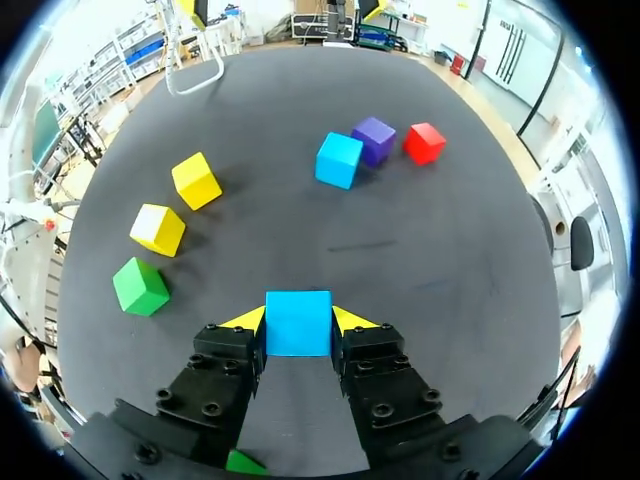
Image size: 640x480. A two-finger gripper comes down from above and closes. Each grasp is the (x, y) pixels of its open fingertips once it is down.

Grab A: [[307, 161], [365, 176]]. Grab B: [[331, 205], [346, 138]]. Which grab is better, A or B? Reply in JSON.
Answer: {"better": "A", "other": "blocked"}

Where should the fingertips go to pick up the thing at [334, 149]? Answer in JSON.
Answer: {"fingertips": [[309, 157], [367, 177]]}

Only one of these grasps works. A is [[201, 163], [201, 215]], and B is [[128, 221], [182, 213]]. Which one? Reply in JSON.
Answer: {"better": "A", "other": "finger_hits_object"}

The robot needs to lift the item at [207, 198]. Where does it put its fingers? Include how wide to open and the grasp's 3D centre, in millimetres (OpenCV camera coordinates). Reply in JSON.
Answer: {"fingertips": [[175, 202], [226, 171]], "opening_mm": 52, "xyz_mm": [-91, -39, 163]}

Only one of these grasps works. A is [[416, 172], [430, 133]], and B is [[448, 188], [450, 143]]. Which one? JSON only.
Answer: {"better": "A", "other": "misses"}

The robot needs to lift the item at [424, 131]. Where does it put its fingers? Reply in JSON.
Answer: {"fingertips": [[406, 161], [445, 150]]}

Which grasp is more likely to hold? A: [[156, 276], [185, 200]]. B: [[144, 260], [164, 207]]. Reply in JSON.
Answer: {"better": "B", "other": "blocked"}

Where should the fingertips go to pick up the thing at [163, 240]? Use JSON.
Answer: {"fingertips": [[141, 259], [168, 204]]}

